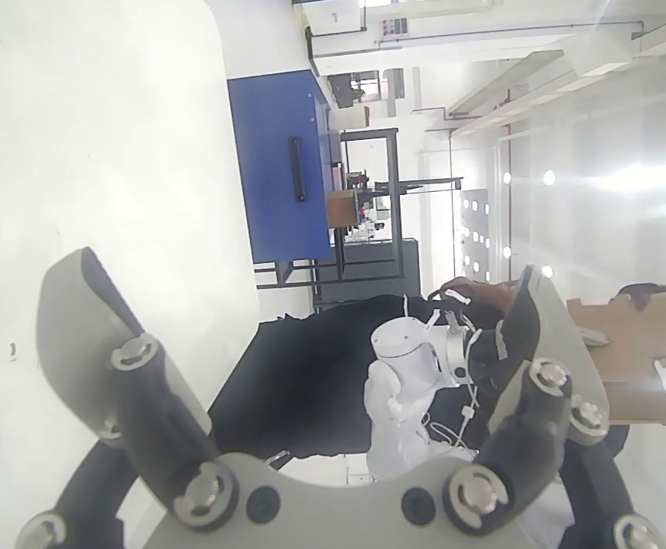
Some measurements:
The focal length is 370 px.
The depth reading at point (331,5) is 5.04m.
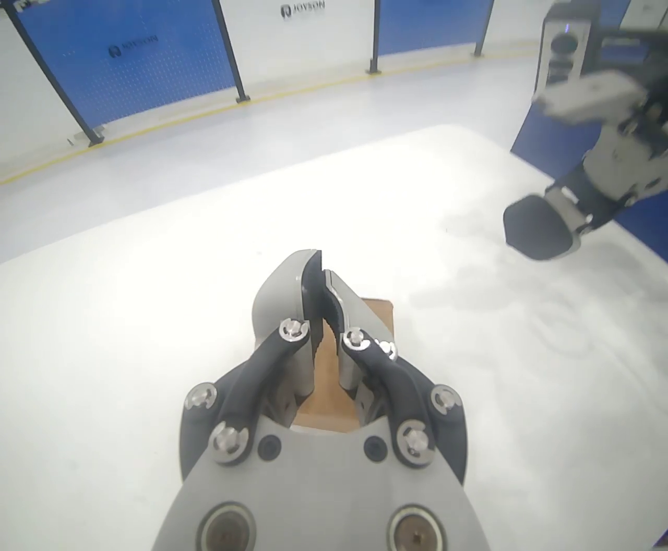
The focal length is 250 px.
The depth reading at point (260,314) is 0.11m.
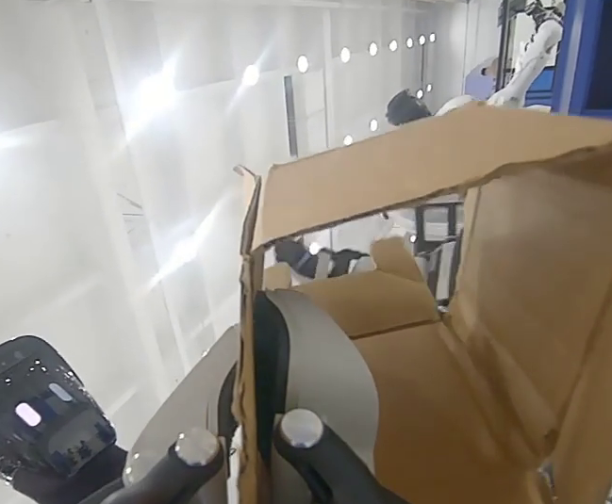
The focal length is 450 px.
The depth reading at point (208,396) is 0.10m.
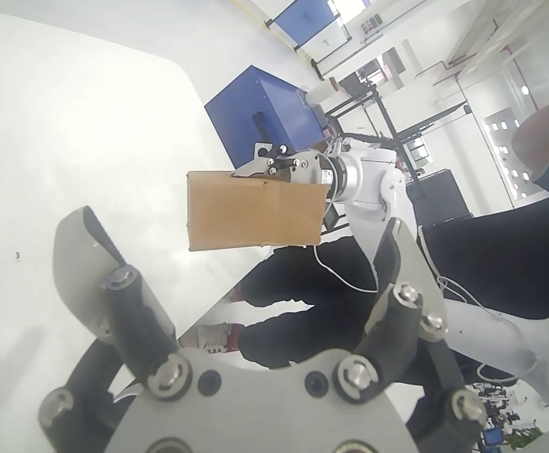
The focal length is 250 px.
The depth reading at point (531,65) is 4.36m.
